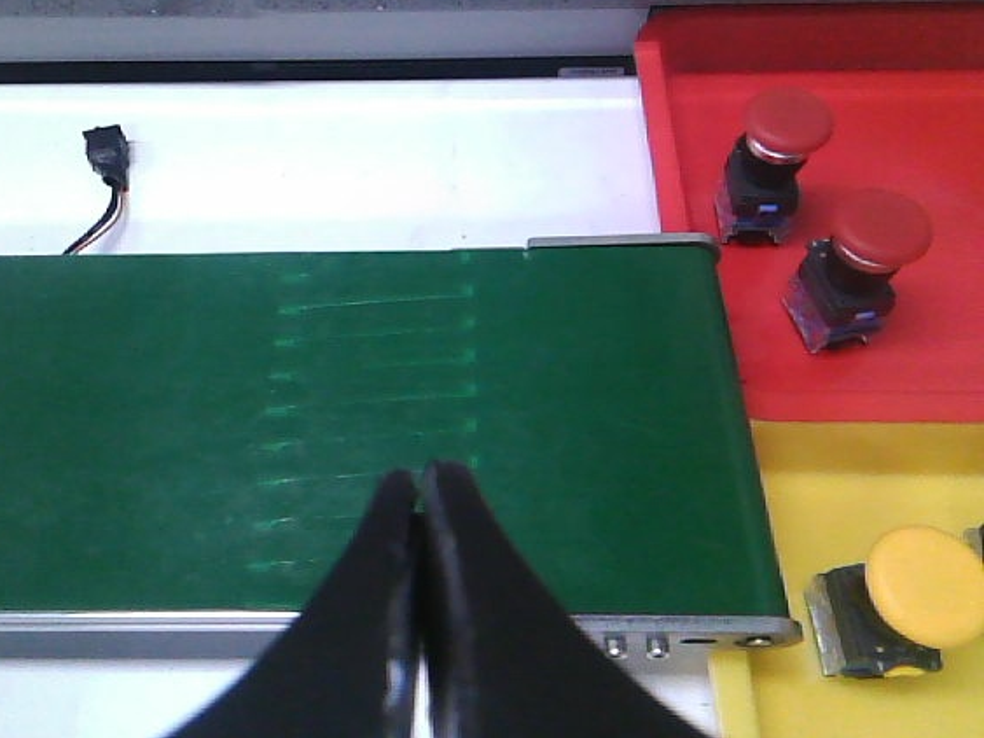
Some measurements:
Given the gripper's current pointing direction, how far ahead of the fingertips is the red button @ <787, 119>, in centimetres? 28.5 cm.
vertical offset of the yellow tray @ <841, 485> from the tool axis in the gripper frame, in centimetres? For the arm to point straight at the yellow tray @ <841, 485>, its up/down shift in the end effector's frame is 13.1 cm down.
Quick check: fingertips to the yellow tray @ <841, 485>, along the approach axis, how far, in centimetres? 21.9 cm forward.
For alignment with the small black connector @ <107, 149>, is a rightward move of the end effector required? no
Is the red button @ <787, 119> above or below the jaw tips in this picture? The red button @ <787, 119> appears above the jaw tips in the picture.
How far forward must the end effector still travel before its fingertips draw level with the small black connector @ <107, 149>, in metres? Close to 0.376 m.
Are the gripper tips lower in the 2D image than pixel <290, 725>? No.
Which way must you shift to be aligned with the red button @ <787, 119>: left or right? The answer is right.
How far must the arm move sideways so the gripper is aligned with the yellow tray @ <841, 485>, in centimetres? 17.3 cm to the right to line up with the yellow tray @ <841, 485>.
